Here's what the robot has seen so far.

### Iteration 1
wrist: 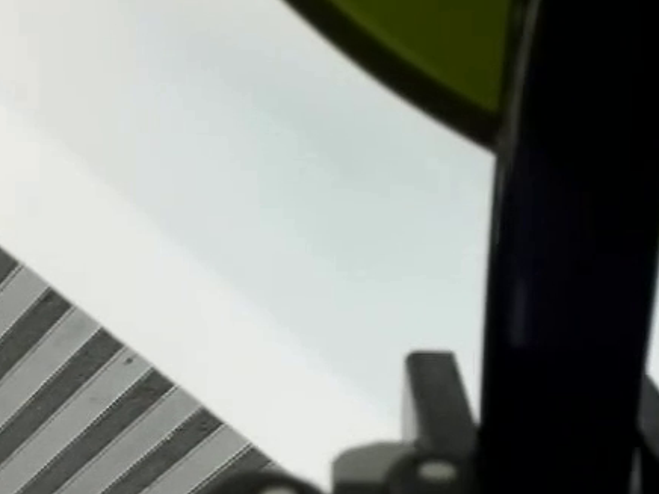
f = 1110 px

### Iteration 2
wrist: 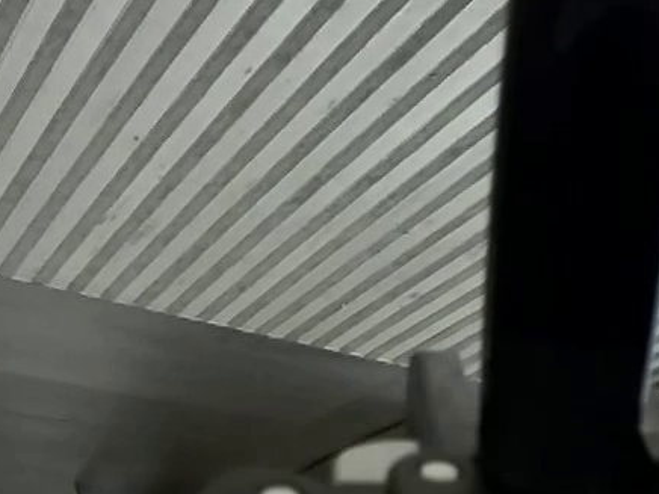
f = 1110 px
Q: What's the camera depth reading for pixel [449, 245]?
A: 2232 millimeters
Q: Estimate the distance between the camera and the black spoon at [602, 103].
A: 126 millimeters
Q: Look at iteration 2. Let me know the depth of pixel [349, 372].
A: 2801 millimeters
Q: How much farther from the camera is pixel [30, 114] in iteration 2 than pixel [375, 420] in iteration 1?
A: 1524 millimeters
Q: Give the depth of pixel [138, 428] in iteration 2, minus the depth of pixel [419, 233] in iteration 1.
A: 2856 millimeters
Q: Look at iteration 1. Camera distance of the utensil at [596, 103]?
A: 121 millimeters
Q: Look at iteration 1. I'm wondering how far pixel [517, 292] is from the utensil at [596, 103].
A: 23 millimeters
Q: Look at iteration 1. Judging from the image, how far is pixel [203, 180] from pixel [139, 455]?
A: 1165 millimeters
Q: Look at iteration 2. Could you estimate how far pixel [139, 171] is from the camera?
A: 1959 millimeters
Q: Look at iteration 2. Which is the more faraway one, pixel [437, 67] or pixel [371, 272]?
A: Pixel [371, 272]
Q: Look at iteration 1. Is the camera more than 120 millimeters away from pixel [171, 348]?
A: Yes
